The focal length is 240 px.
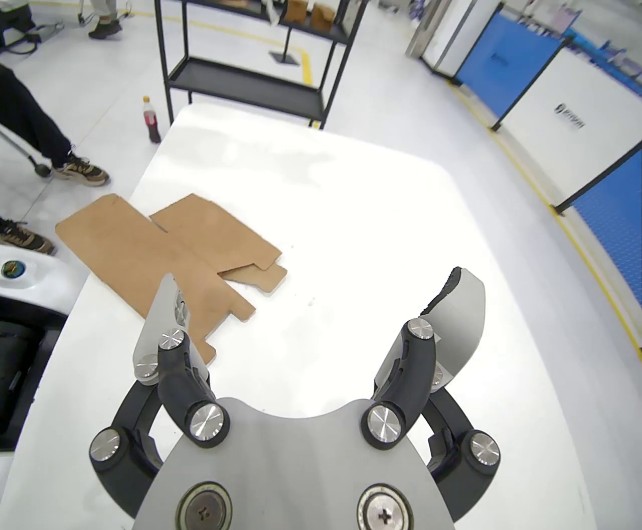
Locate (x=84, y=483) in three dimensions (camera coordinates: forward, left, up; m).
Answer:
(0.166, 0.164, -0.164)

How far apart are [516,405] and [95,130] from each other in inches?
77.23

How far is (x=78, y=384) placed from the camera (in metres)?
0.20

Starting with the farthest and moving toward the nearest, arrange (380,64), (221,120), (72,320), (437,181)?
(380,64)
(437,181)
(221,120)
(72,320)

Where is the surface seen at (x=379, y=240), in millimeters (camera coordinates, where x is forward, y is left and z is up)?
(372, -111, 33)

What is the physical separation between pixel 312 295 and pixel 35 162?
5.187ft

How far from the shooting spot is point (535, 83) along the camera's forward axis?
248.1cm

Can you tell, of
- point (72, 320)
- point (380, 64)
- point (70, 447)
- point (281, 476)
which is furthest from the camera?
point (380, 64)

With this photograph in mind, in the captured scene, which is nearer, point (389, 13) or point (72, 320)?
point (72, 320)

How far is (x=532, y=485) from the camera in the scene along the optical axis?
9.38 inches

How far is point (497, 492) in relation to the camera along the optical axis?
8.97 inches

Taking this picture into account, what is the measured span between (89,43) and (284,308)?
295.0 centimetres

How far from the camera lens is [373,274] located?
335 mm

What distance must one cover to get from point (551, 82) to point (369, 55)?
2177mm

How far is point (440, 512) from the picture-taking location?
0.04 meters

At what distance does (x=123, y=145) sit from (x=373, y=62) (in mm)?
3247

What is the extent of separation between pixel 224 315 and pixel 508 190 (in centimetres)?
288.8

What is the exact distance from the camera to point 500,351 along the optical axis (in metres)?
0.32

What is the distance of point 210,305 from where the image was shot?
0.26 m

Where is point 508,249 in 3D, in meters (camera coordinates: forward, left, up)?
(1.696, -1.495, 0.091)

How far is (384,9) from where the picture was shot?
12.897 feet

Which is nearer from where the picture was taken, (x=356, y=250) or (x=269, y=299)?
(x=269, y=299)

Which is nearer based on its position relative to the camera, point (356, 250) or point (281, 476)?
point (281, 476)
